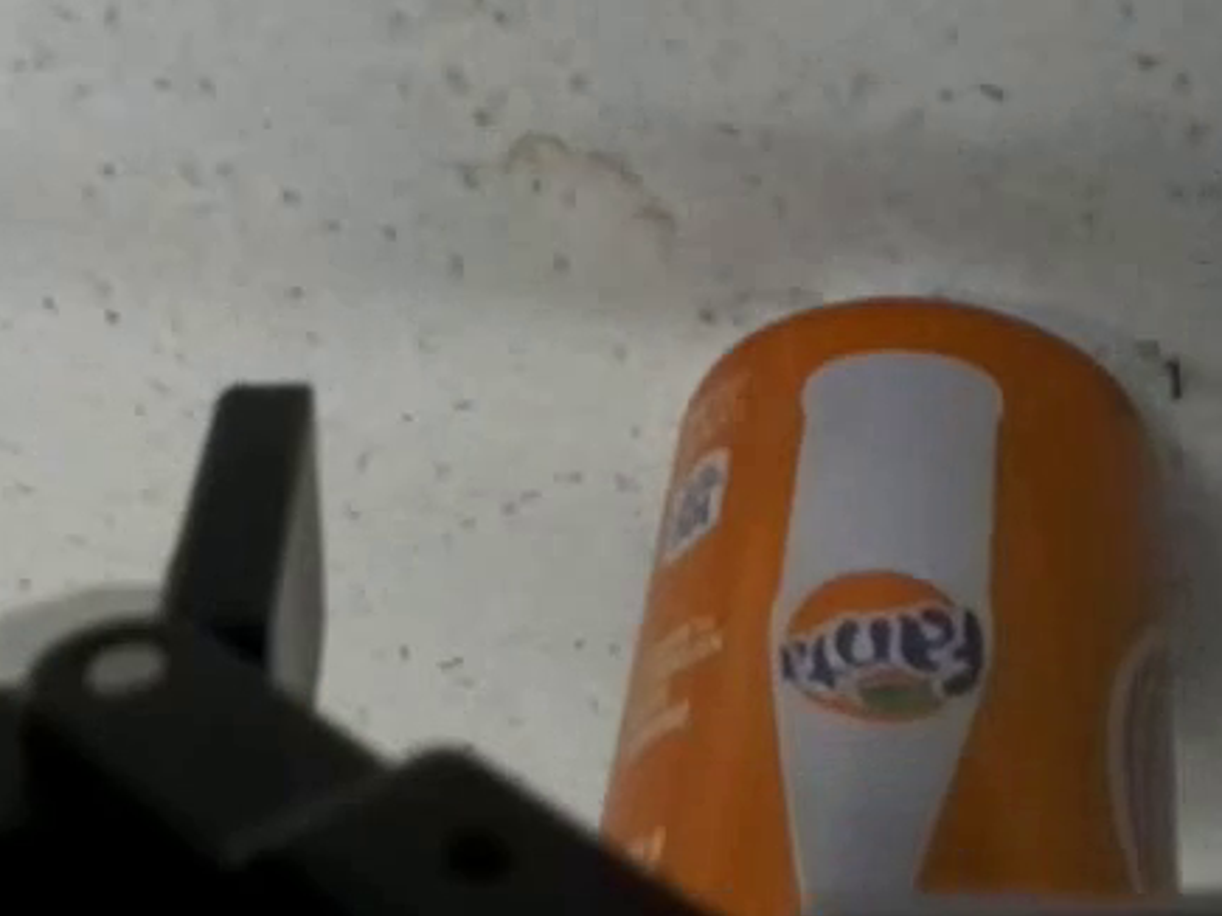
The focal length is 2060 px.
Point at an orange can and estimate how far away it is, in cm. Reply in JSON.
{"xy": [894, 743], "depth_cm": 17.0}
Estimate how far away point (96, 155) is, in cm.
23.8
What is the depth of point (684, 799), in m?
0.177
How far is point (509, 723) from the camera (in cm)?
28.5
